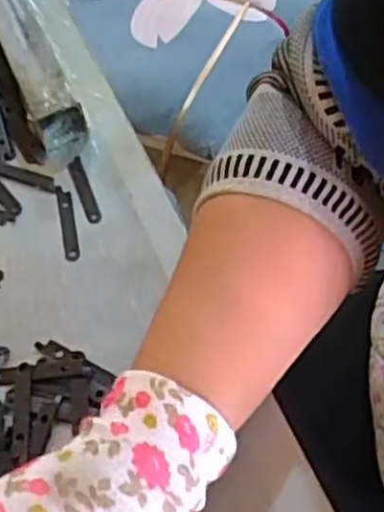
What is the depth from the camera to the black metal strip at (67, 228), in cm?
44.7
